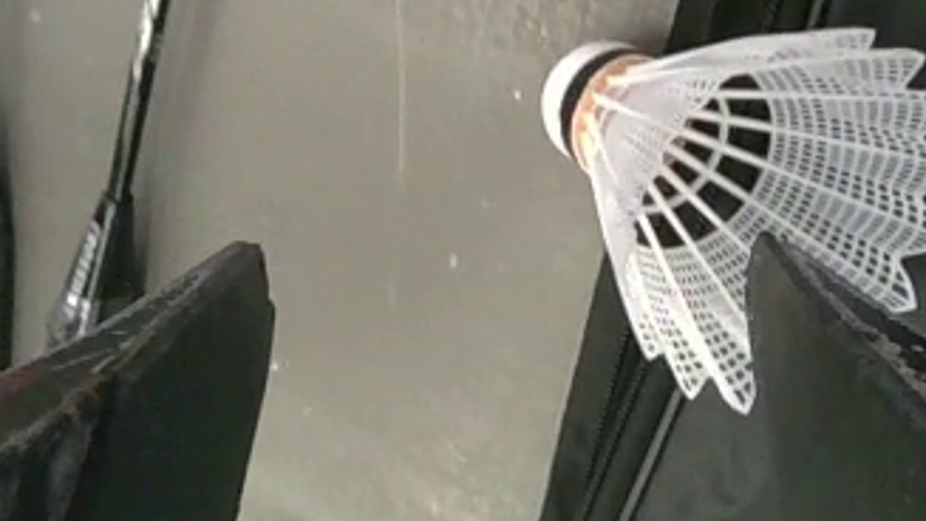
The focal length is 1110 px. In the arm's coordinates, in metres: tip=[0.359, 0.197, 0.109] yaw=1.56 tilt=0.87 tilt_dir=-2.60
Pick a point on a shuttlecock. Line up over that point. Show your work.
Shuttlecock: pixel (785, 134)
Where the gripper would land: (691, 181)
Offset right in the picture ~ 0.017 m
Offset up in the picture ~ 0.010 m
Picture right, in the arm's axes = (cos(yaw), sin(yaw)) = (cos(1.56), sin(1.56)) = (0.011, 1.000)
Picture up, in the arm's axes = (-sin(yaw), cos(yaw)) = (-1.000, 0.011)
Move = offset right * picture right + offset up * picture up = 0.017 * (0.011, 1.000) + 0.010 * (-1.000, 0.011) = (-0.010, 0.017) m
Goal = tip + move = (0.359, 0.197) + (-0.010, 0.017) = (0.349, 0.214) m
Distance to move = sqrt((-0.010)**2 + 0.017**2) = 0.01972 m
Already lined up (within 0.02 m)? 0.01972 < 0.02, so yes
